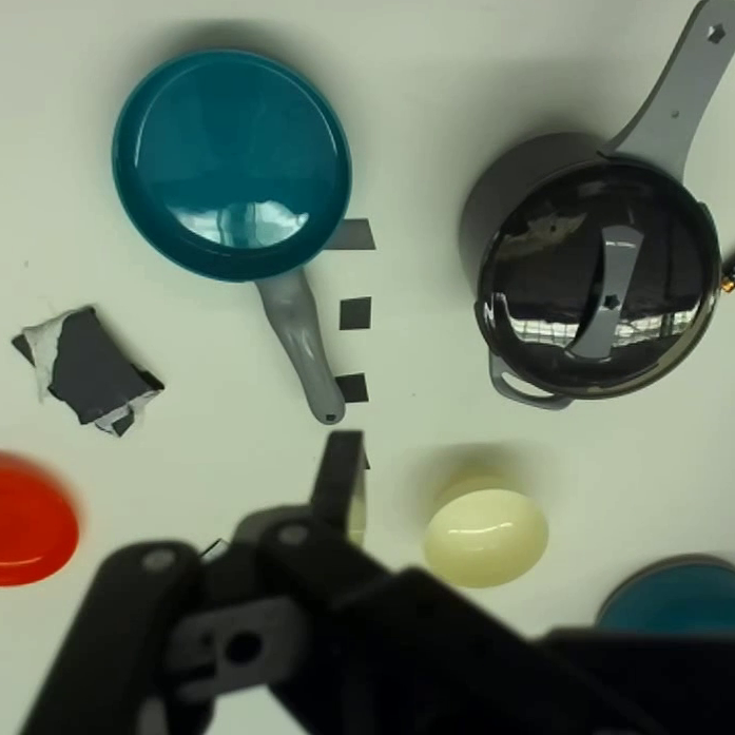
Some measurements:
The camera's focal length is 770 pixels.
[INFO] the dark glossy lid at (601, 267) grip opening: 0.11 m
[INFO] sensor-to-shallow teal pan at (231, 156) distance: 0.39 m
